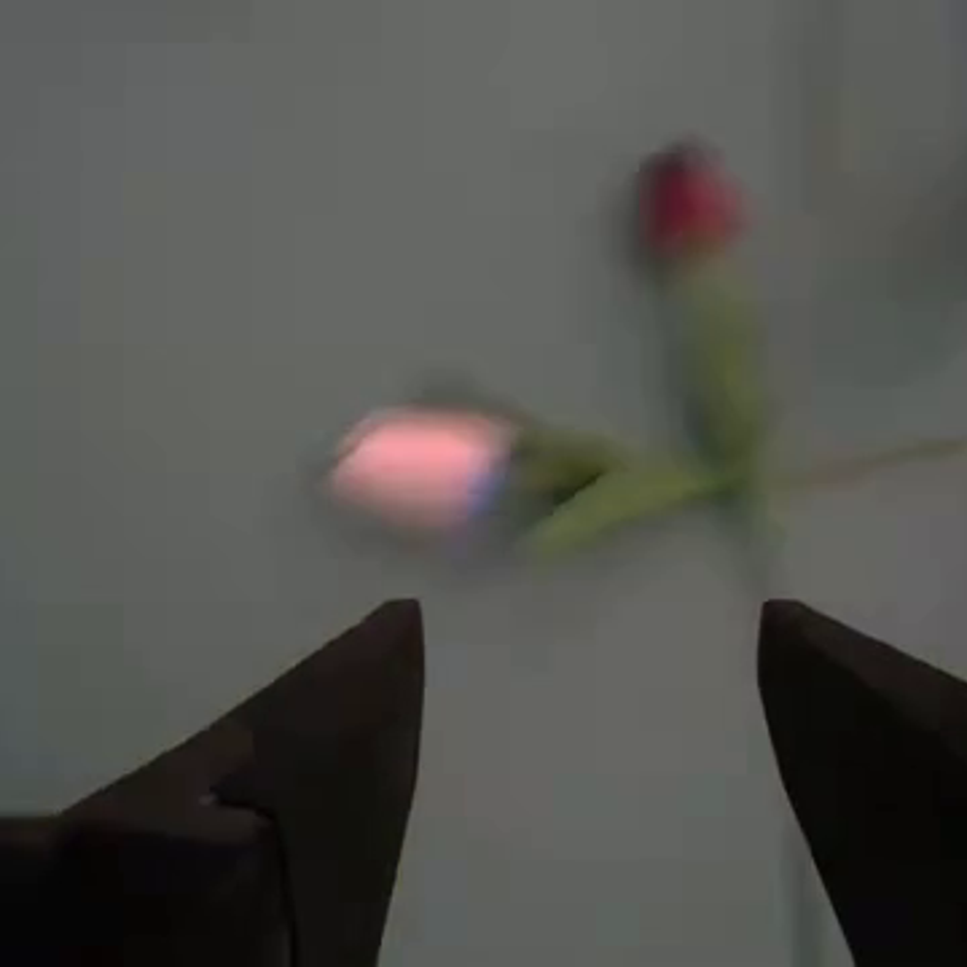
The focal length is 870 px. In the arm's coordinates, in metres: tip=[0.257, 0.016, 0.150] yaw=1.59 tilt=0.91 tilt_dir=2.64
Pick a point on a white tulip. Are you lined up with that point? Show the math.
White tulip: at (423, 463)
Spot straight below the gripper: (237, 756)
Error right in the image ≈ 0.041 m
Error up in the image ≈ 0.087 m
Image right, in the arm's axes = (cos(yaw), sin(yaw)) = (cos(1.59), sin(1.59)) = (-0.019, 1.000)
Image up, in the arm's axes = (-sin(yaw), cos(yaw)) = (-1.000, -0.019)
Move = error right · image right + error up · image up = 0.041 · (-0.019, 1.000) + 0.087 · (-1.000, -0.019) = (-0.088, 0.039) m
New position = tip + move = (0.257, 0.016) + (-0.088, 0.039) = (0.169, 0.055) m
Distance to move = √((-0.088)² + 0.039²) = 0.096 m
Lined up (within 0.02 m)? 0.096 ≥ 0.02, so no
